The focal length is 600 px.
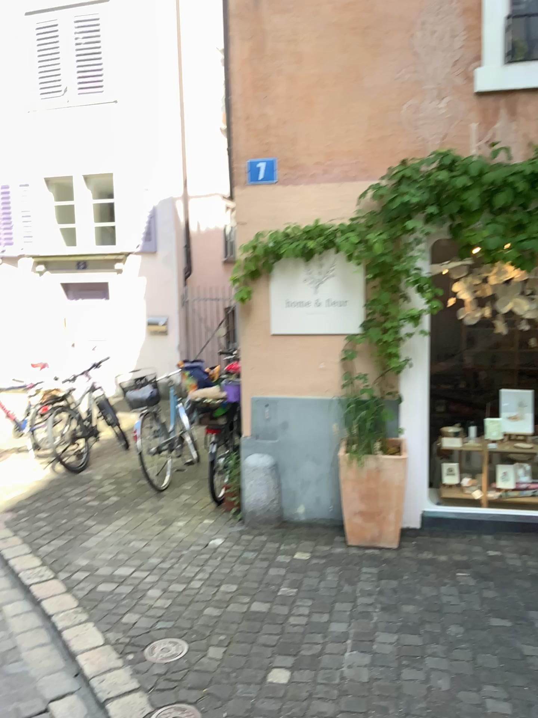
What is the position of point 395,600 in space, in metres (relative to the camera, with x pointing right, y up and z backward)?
(0.64, -1.24, -3.07)

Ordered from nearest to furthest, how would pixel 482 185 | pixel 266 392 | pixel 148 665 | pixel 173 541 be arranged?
pixel 148 665 → pixel 482 185 → pixel 173 541 → pixel 266 392

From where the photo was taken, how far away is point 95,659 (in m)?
2.60

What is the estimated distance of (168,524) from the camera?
4.26 metres

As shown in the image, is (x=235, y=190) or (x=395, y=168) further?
(x=235, y=190)

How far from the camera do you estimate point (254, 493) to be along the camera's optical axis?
4.25 m

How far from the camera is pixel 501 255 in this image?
12.3 feet

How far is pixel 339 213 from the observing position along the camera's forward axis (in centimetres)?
399

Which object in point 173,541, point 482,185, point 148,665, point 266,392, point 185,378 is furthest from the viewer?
point 185,378

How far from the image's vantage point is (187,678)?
241 cm

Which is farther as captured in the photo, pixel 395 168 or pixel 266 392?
pixel 266 392

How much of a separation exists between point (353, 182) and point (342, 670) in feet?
9.35

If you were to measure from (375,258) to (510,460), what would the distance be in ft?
5.91

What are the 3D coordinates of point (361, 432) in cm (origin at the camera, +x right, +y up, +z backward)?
(57, -47, -372)

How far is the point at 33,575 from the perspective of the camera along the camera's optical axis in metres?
3.49

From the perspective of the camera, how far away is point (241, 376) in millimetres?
4316

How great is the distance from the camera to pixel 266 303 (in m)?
4.14

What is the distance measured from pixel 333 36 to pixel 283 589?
132 inches

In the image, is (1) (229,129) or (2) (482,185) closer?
(2) (482,185)

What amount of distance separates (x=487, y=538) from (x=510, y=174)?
2.31 meters

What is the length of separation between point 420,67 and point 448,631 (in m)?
3.22

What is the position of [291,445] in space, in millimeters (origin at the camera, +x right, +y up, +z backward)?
(151, -631, -4254)

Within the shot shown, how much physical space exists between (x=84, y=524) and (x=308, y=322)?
2.14 metres
